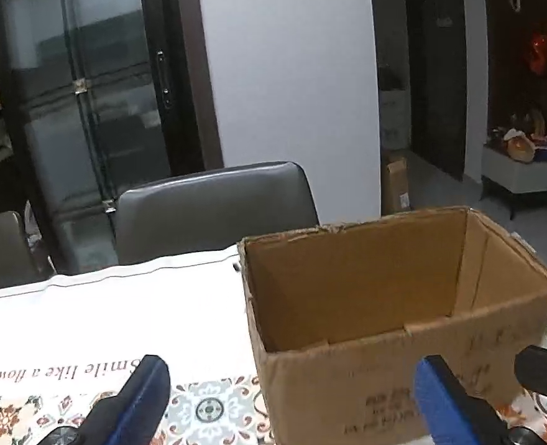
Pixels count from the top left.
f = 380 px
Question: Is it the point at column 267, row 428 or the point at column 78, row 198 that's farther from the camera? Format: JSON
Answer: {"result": "point at column 78, row 198"}

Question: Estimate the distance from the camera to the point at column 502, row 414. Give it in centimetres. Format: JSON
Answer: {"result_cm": 28.4}

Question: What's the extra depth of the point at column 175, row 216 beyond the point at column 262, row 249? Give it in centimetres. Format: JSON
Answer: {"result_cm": 34.4}

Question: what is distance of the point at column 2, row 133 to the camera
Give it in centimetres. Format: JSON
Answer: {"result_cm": 271.8}

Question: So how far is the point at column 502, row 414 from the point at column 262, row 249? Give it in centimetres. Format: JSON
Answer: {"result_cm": 28.2}

